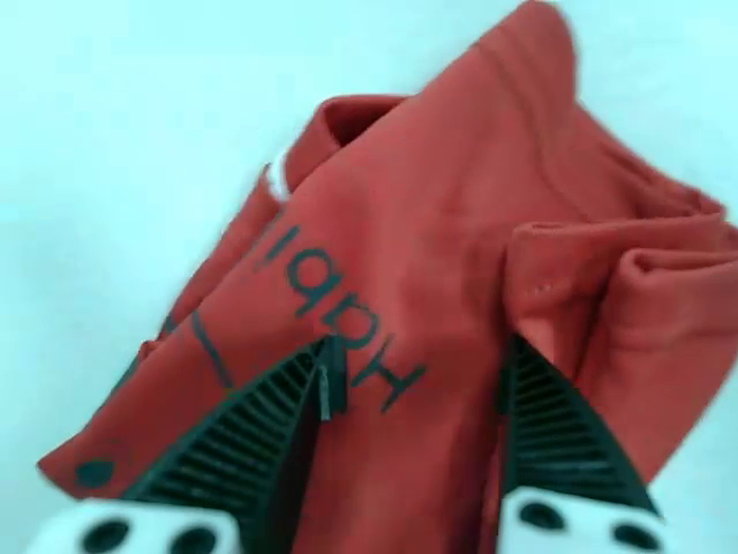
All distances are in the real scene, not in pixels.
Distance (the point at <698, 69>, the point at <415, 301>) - 102 mm
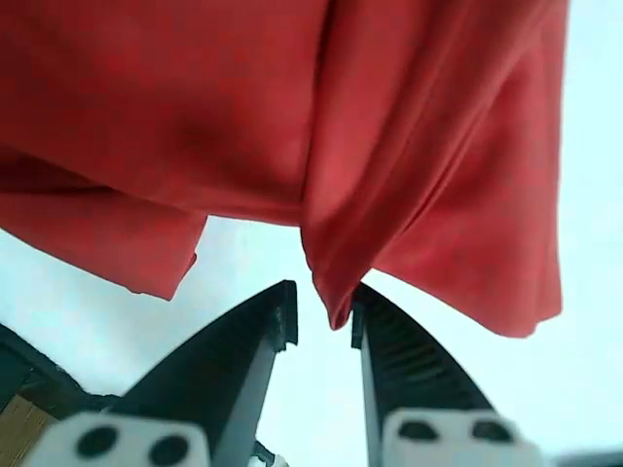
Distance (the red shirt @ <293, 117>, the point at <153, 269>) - 70 mm
